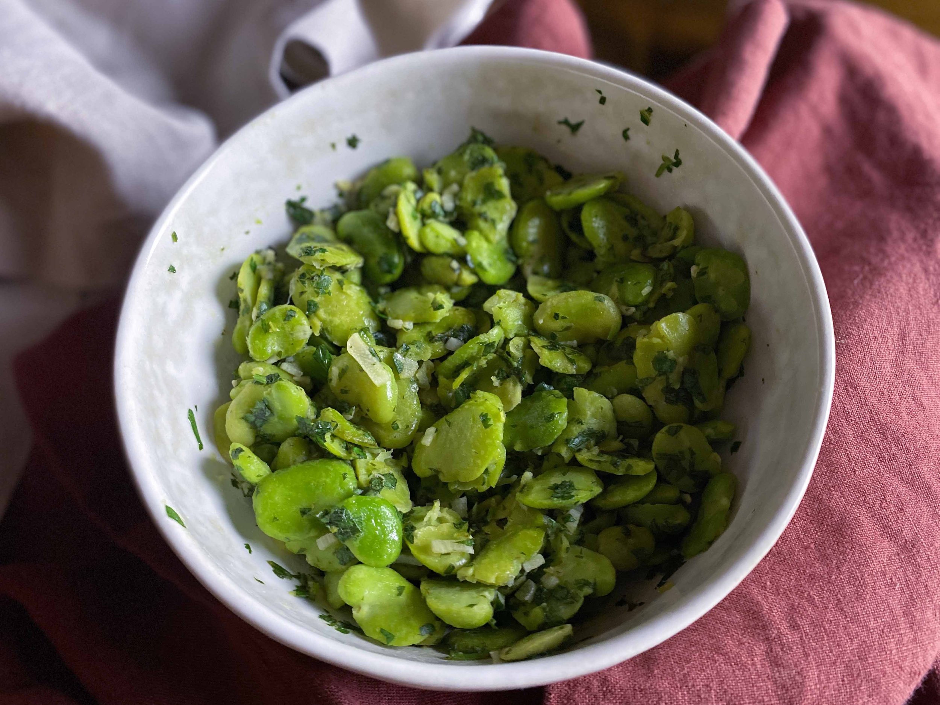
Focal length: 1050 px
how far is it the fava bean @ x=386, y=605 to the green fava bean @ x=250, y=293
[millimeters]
Looks like 85 millimeters.
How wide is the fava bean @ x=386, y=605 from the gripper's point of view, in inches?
0.6 inches, roughly.
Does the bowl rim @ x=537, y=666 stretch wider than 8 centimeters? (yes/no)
yes
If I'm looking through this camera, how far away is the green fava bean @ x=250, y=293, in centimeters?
Maybe 26.1 centimeters.
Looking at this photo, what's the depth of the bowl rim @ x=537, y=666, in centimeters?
Estimated at 21.0 centimeters.
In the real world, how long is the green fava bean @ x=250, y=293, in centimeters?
It measures roughly 2.6 centimeters.
